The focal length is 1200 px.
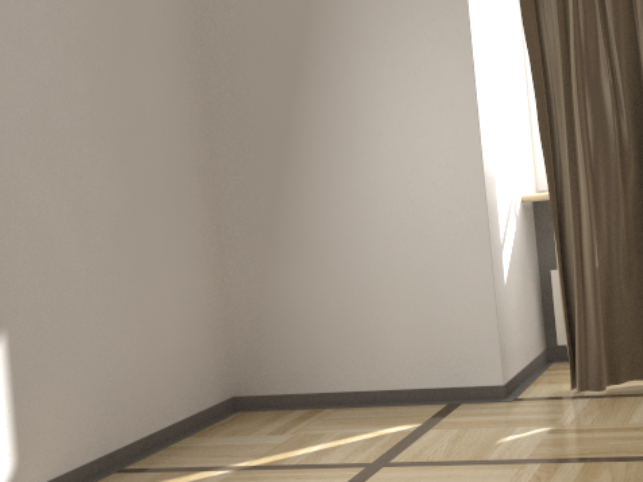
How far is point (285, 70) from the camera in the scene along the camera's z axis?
16.7ft

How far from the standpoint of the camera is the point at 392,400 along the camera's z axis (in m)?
5.01

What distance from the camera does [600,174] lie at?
4.73 m

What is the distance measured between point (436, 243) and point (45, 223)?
1.60 metres

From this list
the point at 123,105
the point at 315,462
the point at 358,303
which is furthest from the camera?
the point at 358,303

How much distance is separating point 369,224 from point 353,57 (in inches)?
27.6

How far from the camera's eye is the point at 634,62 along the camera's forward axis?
4.71m

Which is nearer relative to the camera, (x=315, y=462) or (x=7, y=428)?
(x=7, y=428)

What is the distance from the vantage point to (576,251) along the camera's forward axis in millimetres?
4758

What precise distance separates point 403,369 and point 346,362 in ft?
0.82

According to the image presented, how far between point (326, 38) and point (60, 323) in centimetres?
167

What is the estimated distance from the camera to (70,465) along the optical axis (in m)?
4.16

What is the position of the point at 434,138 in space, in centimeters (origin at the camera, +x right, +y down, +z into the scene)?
(46, -42, 487)

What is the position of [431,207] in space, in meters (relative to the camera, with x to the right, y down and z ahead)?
(0.45, -0.14, 4.89)

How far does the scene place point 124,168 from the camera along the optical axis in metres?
4.58

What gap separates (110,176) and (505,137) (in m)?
1.76

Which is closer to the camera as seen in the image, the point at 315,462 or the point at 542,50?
the point at 315,462

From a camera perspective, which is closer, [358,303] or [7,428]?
[7,428]

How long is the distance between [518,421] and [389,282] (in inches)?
34.6

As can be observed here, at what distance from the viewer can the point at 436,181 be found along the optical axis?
487cm

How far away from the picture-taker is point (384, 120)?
16.2 ft

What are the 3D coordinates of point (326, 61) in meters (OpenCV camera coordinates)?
(0.02, -0.75, 5.01)

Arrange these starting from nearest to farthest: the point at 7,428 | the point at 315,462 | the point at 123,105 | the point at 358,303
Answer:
1. the point at 7,428
2. the point at 315,462
3. the point at 123,105
4. the point at 358,303
